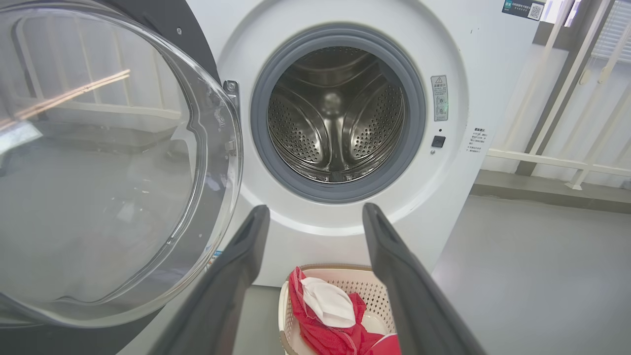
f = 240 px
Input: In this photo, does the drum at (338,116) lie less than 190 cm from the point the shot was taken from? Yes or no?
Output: yes
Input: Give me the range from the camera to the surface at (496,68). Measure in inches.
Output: about 15.2 in
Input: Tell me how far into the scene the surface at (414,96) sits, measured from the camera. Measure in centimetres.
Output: about 42.2 cm
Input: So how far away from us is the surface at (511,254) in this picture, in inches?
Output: about 34.9 in
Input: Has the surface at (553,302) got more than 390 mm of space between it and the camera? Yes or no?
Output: yes
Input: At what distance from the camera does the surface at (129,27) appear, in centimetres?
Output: about 20.3 cm
